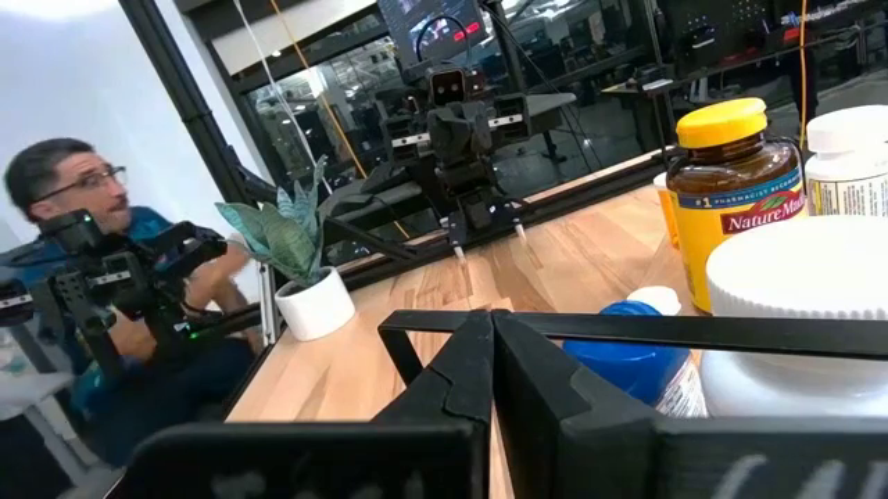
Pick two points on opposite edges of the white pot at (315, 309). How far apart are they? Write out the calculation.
Real size ≈ 9.1 cm
Opposite edges: (286, 319), (345, 289)
Size in the image = √((345 - 286)² + (319 - 289)²) = 66 px
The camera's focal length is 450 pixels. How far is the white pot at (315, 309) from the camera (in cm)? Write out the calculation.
Depth = focal length × real size / size in the image = 450 × 9.1 / 66 = 62.0 cm
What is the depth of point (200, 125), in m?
0.673
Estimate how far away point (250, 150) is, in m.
3.383
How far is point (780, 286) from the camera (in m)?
0.108
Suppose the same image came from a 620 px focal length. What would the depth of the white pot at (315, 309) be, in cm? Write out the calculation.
Depth = focal length × real size / size in the image = 620 × 9.1 / 66 = 85.5 cm
